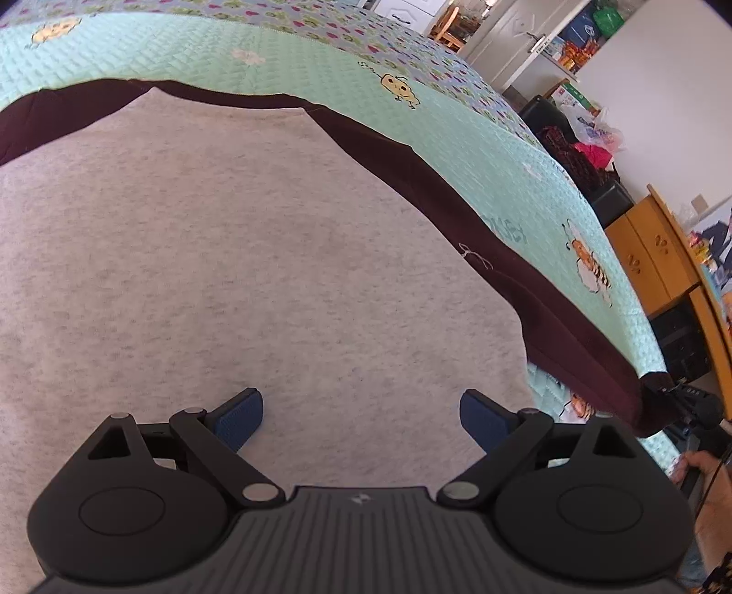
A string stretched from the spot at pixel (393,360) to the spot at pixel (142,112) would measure 0.260 meters.
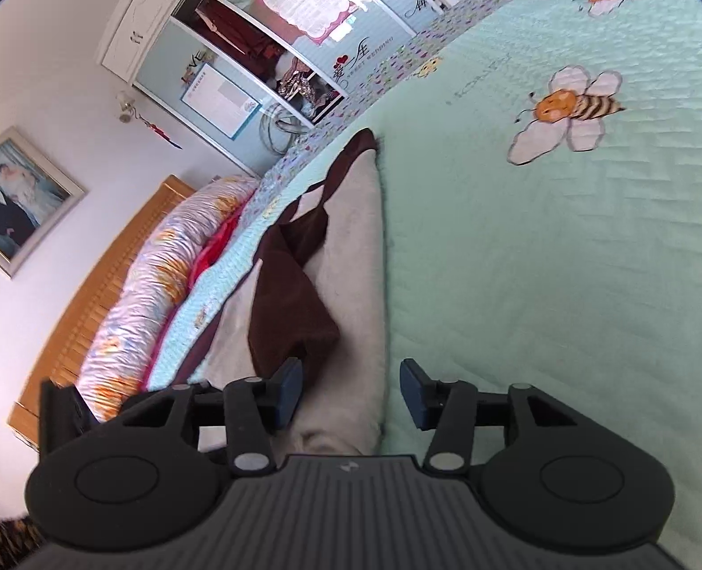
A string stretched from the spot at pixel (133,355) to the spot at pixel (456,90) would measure 1.158 meters.
